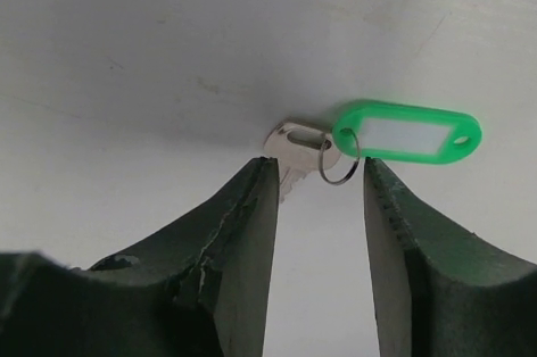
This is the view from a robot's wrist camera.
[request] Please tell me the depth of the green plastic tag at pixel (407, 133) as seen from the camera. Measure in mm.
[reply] Approx. 159 millimetres
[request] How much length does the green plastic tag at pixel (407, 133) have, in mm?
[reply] Approx. 48 millimetres
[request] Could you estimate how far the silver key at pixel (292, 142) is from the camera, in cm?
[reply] Approx. 16.0 centimetres
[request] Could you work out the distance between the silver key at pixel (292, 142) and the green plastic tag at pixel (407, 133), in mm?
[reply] Approx. 37 millimetres
